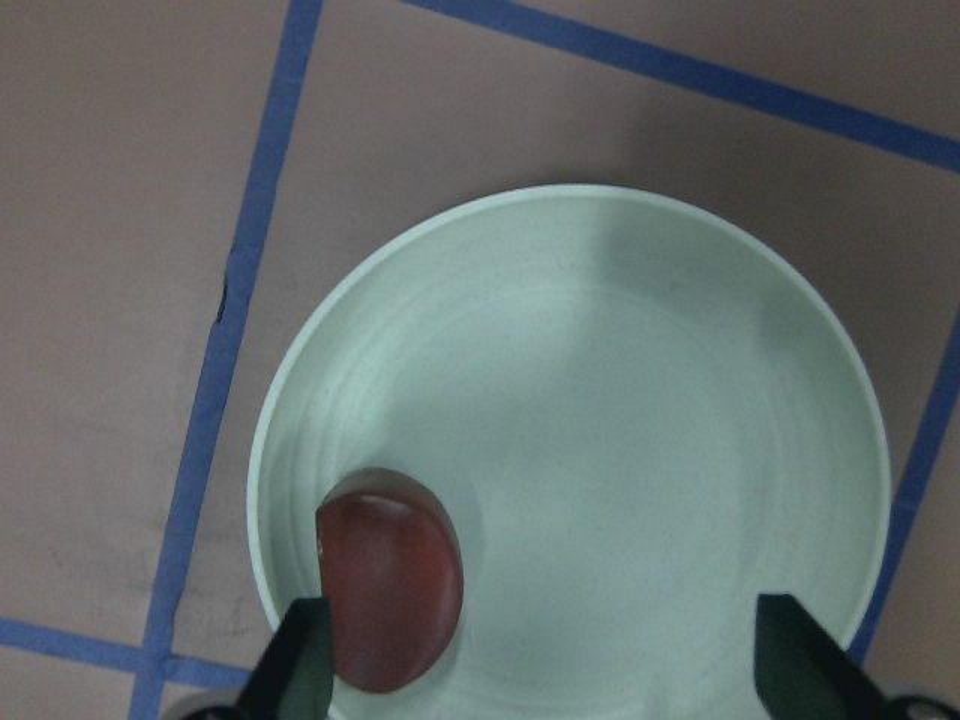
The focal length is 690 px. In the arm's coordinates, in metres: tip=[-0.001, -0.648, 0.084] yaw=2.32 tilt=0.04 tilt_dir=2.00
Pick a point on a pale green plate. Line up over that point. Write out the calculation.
Pale green plate: pixel (635, 411)
Going straight down, the gripper lands at: (512, 504)
Gap right in the picture ≈ 0.041 m
Gap up in the picture ≈ 0.031 m
Picture right, in the arm's axes = (cos(yaw), sin(yaw)) = (cos(2.32), sin(2.32)) = (-0.681, 0.732)
Picture up, in the arm's axes = (-sin(yaw), cos(yaw)) = (-0.732, -0.681)
Move = gap right × picture right + gap up × picture up = 0.041 × (-0.681, 0.732) + 0.031 × (-0.732, -0.681) = (-0.051, 0.009) m
New position = tip + move = (-0.001, -0.648) + (-0.051, 0.009) = (-0.052, -0.639) m
Length of the move = √((-0.051)² + 0.009²) = 0.052 m
Lined up before moving (within 0.02 m)? 0.052 ≥ 0.02, so no
